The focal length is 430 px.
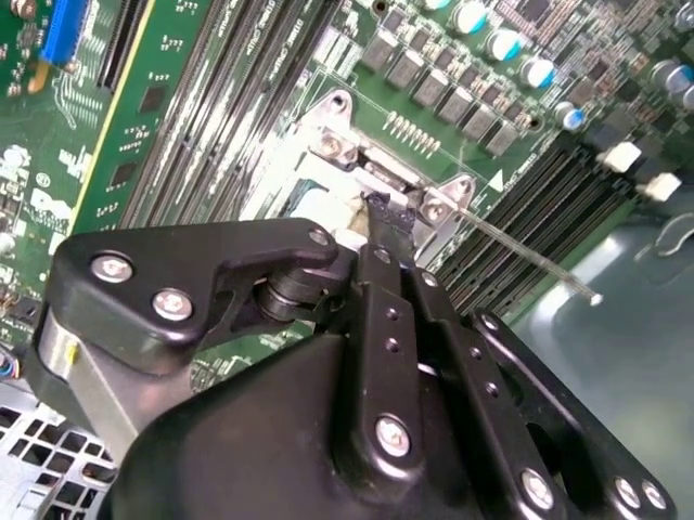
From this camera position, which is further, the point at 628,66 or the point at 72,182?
the point at 72,182

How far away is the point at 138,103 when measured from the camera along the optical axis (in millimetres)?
128

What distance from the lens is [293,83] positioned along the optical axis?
0.145m

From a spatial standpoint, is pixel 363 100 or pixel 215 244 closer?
pixel 215 244

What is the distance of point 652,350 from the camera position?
14.0 centimetres

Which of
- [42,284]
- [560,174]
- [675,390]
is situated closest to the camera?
[675,390]

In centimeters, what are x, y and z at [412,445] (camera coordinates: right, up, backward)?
(1.0, -2.8, -6.3)

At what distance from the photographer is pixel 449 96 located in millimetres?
140

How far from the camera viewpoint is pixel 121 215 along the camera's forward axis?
0.166m

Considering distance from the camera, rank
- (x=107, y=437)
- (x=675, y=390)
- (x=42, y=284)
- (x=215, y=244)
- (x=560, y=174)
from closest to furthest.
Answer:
1. (x=107, y=437)
2. (x=215, y=244)
3. (x=675, y=390)
4. (x=560, y=174)
5. (x=42, y=284)

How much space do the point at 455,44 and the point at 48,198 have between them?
0.165 m

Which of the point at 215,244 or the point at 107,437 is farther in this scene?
the point at 215,244

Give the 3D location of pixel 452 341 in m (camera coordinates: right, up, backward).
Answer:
(0.024, -0.019, -0.097)

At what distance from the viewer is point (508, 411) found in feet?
0.266

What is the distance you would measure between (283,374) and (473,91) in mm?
117

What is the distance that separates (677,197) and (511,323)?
0.080 m

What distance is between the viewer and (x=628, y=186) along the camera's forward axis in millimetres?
147

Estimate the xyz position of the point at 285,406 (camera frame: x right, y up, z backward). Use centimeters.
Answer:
(-0.9, -2.4, -6.8)

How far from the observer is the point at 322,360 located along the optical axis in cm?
8.1

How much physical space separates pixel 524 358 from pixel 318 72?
0.356 ft

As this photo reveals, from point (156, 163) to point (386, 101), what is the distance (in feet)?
0.282

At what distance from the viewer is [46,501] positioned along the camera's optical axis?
0.227 metres
